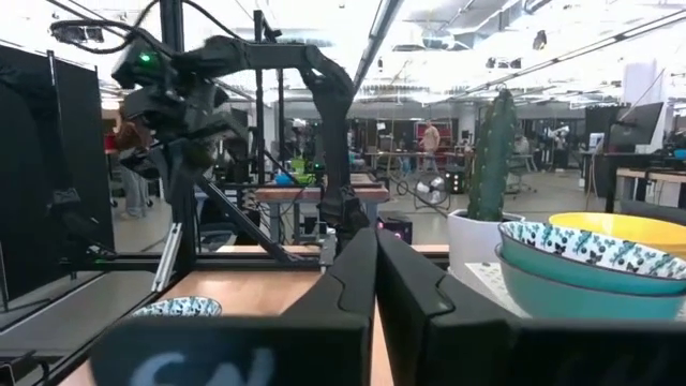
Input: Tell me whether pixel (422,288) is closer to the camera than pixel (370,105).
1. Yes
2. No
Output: 1. Yes
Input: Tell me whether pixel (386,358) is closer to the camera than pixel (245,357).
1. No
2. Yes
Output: 1. No
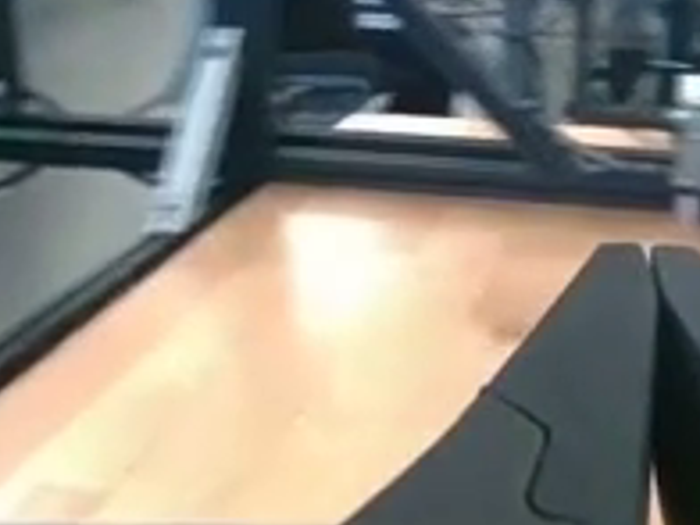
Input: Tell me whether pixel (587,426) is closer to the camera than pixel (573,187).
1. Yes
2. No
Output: 1. Yes
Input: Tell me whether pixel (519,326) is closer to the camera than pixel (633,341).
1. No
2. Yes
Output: 1. No
